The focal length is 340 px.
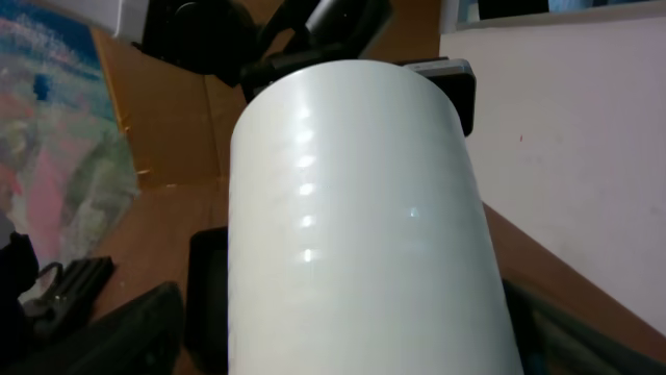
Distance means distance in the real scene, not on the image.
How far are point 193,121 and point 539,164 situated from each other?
0.780 metres

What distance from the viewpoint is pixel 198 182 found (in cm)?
92.8

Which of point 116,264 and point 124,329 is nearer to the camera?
point 124,329

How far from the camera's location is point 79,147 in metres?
0.861

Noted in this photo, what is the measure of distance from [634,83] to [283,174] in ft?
1.830

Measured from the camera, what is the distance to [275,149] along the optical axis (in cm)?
9.0

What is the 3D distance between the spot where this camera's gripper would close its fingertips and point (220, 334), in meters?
0.403

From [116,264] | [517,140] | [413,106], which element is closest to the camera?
[413,106]

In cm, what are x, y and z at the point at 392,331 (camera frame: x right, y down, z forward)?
(1.2, 2.8, 6.5)

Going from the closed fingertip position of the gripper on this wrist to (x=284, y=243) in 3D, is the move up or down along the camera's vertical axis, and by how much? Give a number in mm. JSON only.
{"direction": "up", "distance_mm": 22}

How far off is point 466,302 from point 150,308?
0.068 metres

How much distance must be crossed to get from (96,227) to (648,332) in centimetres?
116.6

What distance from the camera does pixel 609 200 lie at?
0.470 metres

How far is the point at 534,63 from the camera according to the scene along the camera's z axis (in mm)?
606

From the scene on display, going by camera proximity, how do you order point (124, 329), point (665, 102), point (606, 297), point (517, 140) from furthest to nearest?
1. point (517, 140)
2. point (606, 297)
3. point (665, 102)
4. point (124, 329)

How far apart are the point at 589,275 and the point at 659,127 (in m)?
0.230

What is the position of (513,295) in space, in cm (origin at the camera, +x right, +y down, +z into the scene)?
(4.8, 2.8, 8.7)

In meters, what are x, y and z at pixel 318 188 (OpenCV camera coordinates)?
(-0.003, 0.000, 0.080)

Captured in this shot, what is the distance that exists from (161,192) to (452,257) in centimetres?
93.1

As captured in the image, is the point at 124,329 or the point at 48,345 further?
the point at 48,345

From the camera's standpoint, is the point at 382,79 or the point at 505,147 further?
the point at 505,147

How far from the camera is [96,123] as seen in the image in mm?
855

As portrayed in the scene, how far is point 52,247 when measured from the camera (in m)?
0.911

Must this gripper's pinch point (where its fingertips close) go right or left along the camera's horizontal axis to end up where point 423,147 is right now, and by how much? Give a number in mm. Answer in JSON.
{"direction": "right", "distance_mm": 24}

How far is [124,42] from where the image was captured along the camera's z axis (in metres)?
0.229

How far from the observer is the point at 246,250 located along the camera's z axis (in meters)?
0.086

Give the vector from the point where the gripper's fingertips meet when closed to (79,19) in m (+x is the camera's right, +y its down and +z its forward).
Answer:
(-0.170, -0.148, 0.133)
